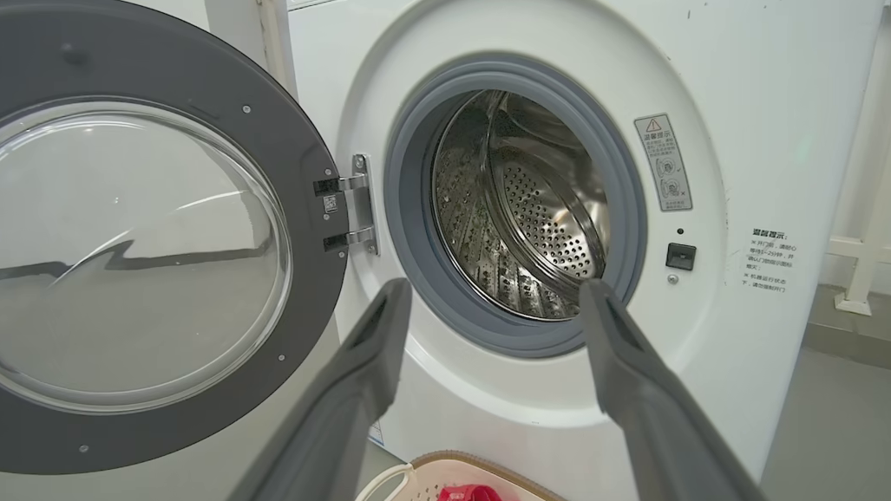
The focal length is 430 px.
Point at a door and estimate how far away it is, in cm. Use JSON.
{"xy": [308, 128], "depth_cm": 50.4}
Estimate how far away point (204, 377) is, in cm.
48.2
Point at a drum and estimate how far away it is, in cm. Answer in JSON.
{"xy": [527, 206], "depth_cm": 72.3}
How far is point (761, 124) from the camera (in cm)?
29.0
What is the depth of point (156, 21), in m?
0.385
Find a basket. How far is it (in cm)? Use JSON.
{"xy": [448, 474], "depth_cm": 57.5}
